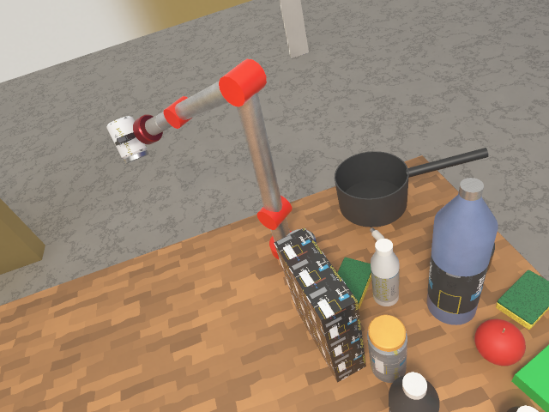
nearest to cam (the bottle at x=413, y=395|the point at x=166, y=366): The bottle at x=413, y=395
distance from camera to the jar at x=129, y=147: 104.0 cm
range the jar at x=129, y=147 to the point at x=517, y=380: 97.1 cm
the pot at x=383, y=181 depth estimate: 102.9 cm
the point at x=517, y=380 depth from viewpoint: 62.8 cm
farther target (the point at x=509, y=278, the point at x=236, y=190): The point at x=236, y=190
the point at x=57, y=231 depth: 230.3 cm
